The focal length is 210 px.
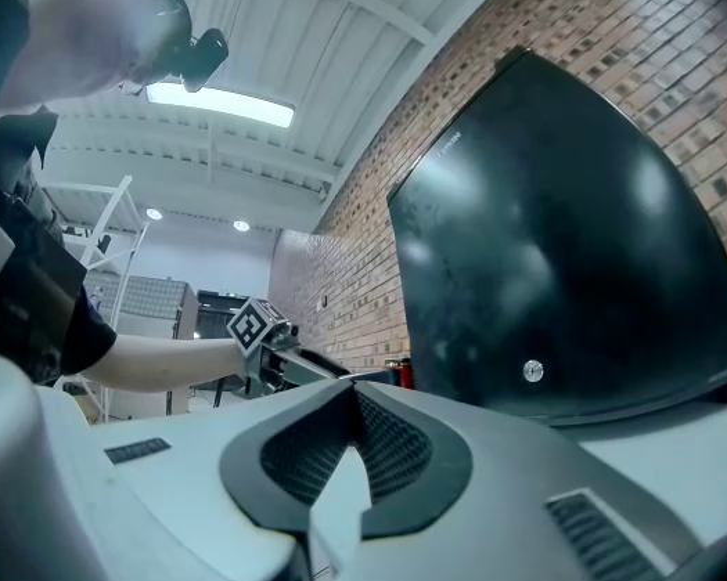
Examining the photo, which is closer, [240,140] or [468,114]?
[468,114]

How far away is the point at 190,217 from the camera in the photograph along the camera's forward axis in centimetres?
396.3

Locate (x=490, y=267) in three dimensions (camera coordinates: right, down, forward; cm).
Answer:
(15.2, -2.6, 22.5)

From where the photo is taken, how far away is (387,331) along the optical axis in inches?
40.38

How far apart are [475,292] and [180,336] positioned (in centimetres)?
304.6

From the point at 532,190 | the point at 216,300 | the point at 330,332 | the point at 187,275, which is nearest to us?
the point at 532,190

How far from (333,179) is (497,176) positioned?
219.9 centimetres

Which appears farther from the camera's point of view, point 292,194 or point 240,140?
point 292,194

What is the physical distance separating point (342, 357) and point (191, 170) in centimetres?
254.6

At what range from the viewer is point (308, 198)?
7.683 ft

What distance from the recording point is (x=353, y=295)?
1367 millimetres

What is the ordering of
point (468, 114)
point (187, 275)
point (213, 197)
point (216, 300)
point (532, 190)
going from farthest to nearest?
1. point (216, 300)
2. point (187, 275)
3. point (213, 197)
4. point (468, 114)
5. point (532, 190)

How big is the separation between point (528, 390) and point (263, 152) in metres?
2.469

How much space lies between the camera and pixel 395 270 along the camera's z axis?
1023 mm

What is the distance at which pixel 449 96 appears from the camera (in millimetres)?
753

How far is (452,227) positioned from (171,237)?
5.850m

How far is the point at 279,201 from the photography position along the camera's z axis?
218.8 centimetres

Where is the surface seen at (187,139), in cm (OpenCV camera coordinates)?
(-169.0, -142.3, 134.8)

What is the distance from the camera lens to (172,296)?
2.020 m

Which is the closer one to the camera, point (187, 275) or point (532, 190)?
point (532, 190)

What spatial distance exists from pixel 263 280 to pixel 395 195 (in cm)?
498.6

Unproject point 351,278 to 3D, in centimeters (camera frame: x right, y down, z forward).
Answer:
(-8.6, -8.1, 143.1)

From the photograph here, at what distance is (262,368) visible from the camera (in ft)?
0.931
